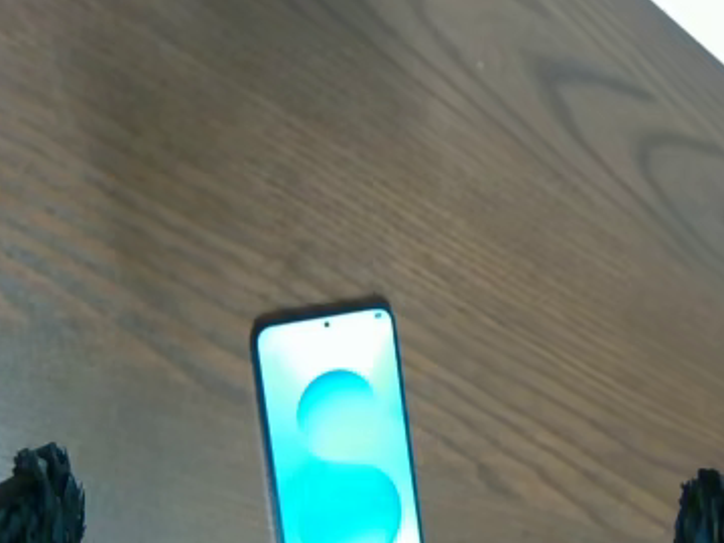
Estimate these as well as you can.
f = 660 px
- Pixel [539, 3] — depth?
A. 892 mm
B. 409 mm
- B
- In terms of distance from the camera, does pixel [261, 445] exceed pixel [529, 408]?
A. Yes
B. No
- B
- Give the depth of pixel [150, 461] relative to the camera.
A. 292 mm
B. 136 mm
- A
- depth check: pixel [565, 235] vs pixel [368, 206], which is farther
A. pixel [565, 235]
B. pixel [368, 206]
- A
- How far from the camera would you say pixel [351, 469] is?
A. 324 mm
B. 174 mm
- A
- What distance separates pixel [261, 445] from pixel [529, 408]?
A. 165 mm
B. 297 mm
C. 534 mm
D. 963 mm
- A
